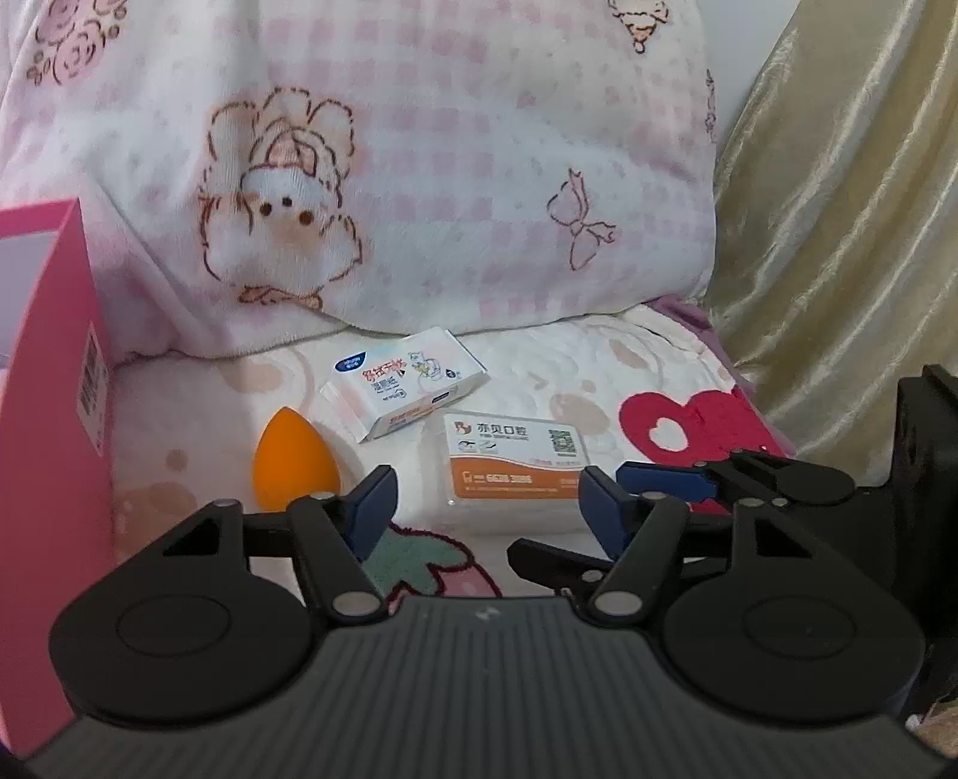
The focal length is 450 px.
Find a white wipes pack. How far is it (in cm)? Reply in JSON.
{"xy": [403, 381], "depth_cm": 24.2}
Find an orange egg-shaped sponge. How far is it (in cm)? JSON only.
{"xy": [292, 465], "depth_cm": 17.2}
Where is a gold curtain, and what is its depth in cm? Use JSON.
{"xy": [851, 210], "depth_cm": 51.7}
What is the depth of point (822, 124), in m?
0.503
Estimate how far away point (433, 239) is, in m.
0.269
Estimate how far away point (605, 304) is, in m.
0.387
